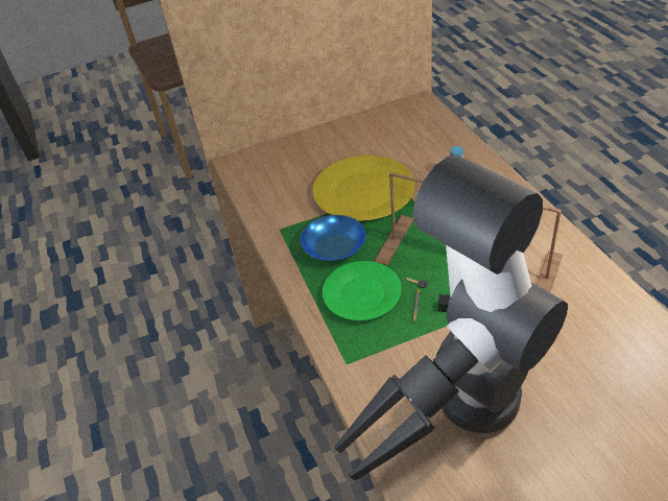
1. The plate at [361, 290] and the spot at pixel [320, 175]: which is further from the camera? Answer in a sentence.
The farther one is the spot at pixel [320, 175].
2. How much distance separates the camera from the bowl at [333, 238], in meters? Tell me briefly.
Close to 1.50 m.
3. is the spot at pixel [432, 331] more distant from the lens than the spot at pixel [397, 190]
no
4. which one is more distant the spot at pixel [371, 278] or the spot at pixel [532, 355]
Answer in a sentence.
It would be the spot at pixel [371, 278].
5. How far does the camera sit from the spot at pixel [354, 289], in meters? Answer in a sentence.
I'd say 1.39 m.
